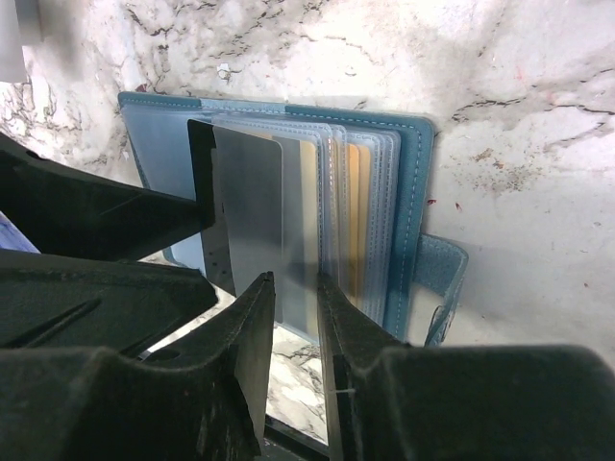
**Question:** In three-dimensional space, how far apart are the point at (478, 272) and the point at (337, 210) (centimeters)? Round it.
**Answer:** 5cm

**Question:** Which is the far one, the point at (479, 206) or the point at (528, 22)?
**Answer:** the point at (479, 206)

**Question:** Tell which is farther away: the point at (134, 264) or the point at (91, 127).
**Answer:** the point at (91, 127)

**Question:** Estimate the distance between the camera and the point at (337, 210). Use centimeters. Round it.
**Answer:** 13cm

**Question:** Give me the depth of the point at (478, 272). Use centimeters. Round it.
**Answer:** 13cm

